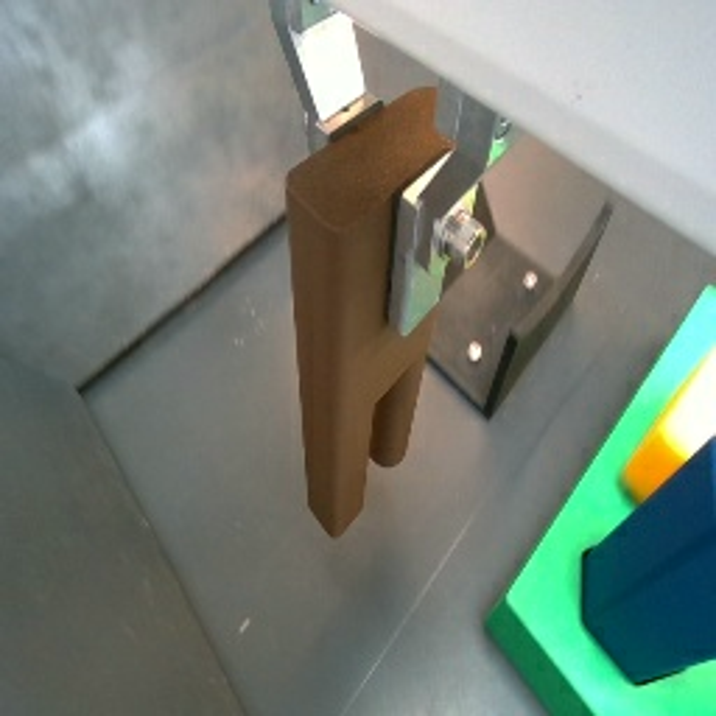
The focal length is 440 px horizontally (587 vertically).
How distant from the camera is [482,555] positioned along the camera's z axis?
0.900 feet

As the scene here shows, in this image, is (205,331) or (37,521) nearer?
(37,521)

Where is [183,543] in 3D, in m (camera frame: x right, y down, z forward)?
(-0.107, 0.089, 0.281)

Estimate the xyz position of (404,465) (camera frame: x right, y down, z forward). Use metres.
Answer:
(0.037, 0.054, 0.302)

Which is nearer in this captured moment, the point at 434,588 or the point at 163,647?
the point at 163,647

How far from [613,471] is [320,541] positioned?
0.575ft

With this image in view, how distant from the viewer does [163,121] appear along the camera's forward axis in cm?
34.9

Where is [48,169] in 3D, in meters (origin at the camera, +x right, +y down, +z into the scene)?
(-0.218, -0.104, 0.314)

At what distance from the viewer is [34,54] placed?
31.0cm

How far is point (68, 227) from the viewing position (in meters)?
0.320

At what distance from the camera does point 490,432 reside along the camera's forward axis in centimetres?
31.1

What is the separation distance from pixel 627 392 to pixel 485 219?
15.2 centimetres

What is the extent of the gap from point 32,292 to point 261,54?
237 mm

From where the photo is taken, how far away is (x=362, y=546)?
0.912 feet

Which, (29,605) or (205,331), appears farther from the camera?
(205,331)

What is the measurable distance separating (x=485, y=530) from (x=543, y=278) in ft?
0.568

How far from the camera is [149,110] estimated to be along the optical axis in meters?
0.344

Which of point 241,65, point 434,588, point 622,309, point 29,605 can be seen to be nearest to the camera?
point 29,605

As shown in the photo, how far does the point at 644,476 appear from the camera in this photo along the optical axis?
218 mm

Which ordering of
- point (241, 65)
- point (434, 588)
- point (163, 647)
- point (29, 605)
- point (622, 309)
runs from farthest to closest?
point (241, 65)
point (622, 309)
point (434, 588)
point (163, 647)
point (29, 605)

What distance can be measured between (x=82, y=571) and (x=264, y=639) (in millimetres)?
103

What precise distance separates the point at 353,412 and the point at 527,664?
0.498 ft

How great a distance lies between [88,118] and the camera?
32.5 centimetres
